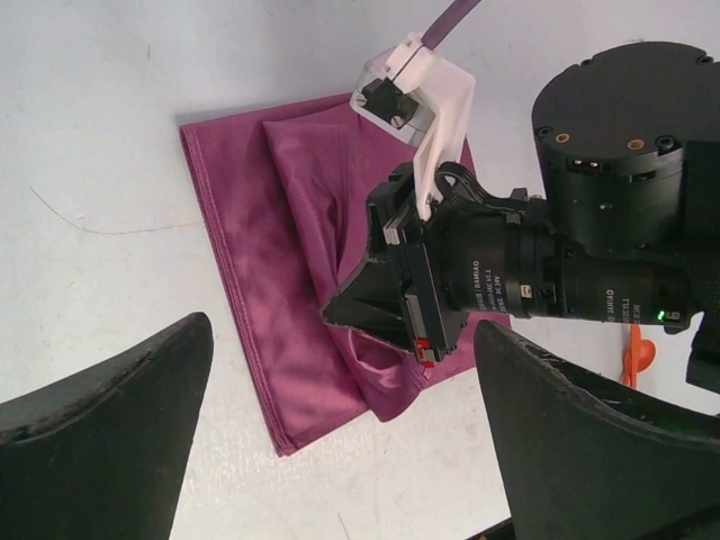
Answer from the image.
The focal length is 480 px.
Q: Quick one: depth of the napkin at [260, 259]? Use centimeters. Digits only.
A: 33.8
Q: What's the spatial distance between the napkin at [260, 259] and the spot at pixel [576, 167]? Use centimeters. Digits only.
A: 23.2
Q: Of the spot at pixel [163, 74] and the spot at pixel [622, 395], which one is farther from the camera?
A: spot at pixel [163, 74]
